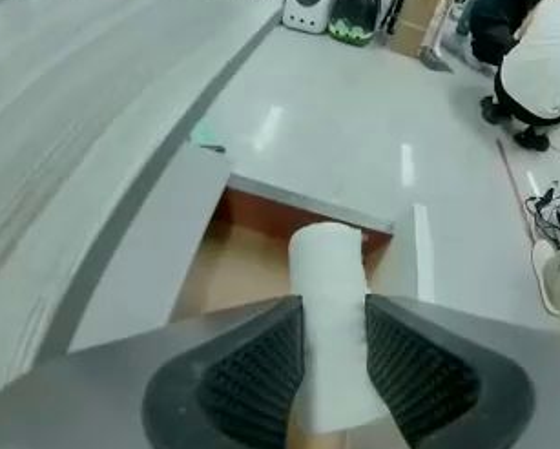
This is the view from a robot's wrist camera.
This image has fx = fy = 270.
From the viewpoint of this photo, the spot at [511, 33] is 117 centimetres away.
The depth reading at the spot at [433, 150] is 108 centimetres.
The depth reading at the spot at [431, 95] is 130 centimetres.
